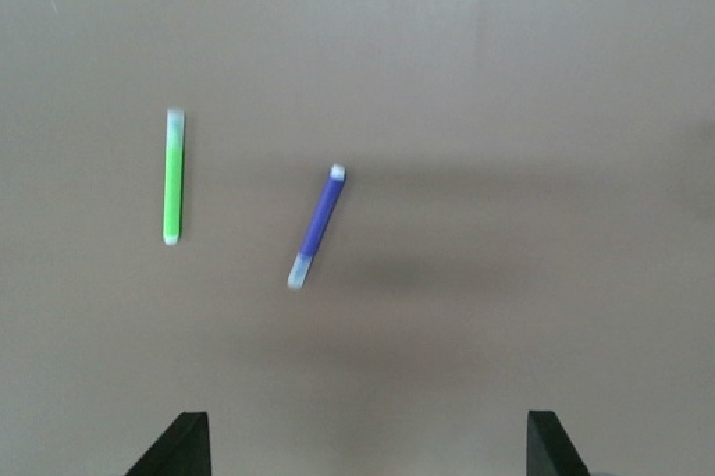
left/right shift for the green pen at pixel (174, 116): Left 21 cm.
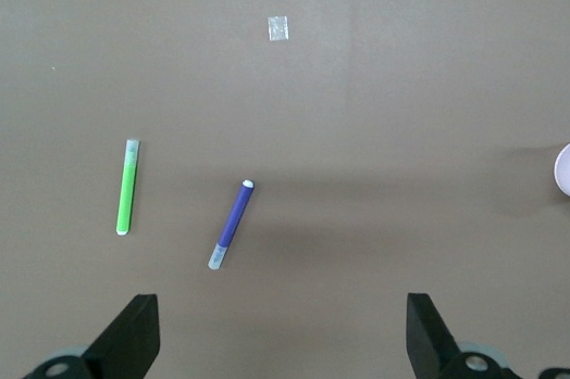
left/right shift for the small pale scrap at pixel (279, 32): Left 3 cm.
